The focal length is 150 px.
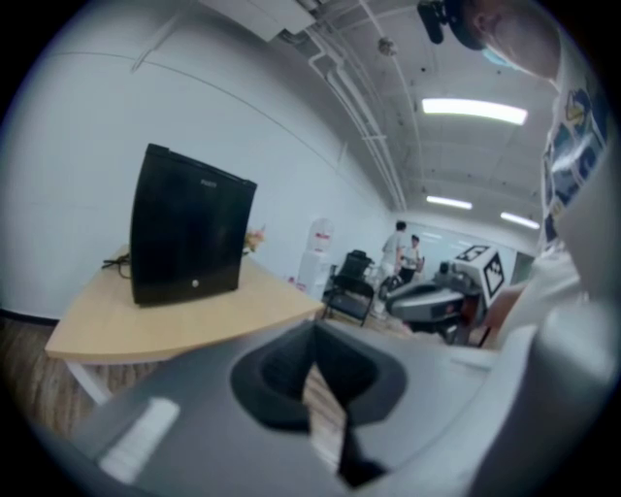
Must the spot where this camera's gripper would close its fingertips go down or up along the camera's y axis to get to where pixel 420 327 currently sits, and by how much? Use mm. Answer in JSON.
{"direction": "down", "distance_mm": 61}

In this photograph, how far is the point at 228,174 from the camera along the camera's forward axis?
44.2 cm

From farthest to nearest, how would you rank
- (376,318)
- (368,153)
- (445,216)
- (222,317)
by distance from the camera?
(445,216)
(368,153)
(376,318)
(222,317)

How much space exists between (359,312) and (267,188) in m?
1.61

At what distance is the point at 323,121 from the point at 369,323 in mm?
3038

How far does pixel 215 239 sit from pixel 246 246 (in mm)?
225

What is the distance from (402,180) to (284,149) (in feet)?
12.12

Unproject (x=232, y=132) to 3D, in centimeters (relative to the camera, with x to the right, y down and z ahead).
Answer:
(-68.2, -100.1, 97.1)

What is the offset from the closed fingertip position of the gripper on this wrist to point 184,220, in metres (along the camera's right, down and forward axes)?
(-0.398, -0.139, 0.253)

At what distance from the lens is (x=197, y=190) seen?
37.1 cm

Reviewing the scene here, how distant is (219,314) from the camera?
434 millimetres

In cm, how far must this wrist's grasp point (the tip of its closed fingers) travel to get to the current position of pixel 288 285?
78.0

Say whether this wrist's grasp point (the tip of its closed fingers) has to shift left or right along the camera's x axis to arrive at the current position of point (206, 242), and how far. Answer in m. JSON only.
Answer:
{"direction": "left", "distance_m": 0.374}

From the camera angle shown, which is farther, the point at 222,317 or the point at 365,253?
the point at 365,253

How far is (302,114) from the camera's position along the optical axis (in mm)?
1401

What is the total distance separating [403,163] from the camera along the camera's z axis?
3181mm

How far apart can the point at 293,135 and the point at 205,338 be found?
74.67 inches

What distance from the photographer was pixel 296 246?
187.4cm

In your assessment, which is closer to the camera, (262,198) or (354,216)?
(262,198)

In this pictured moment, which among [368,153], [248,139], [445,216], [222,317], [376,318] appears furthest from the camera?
[445,216]

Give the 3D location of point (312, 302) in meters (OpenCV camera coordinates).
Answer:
(0.007, 0.277, 0.723)

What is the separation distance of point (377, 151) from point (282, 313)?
2.80m

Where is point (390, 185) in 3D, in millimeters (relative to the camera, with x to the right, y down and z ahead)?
(1964, -1563, 3222)

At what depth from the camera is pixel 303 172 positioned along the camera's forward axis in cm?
166.6

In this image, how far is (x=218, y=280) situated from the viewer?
0.52 m

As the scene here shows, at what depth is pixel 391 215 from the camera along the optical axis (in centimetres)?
476.6

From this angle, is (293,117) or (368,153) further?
(368,153)
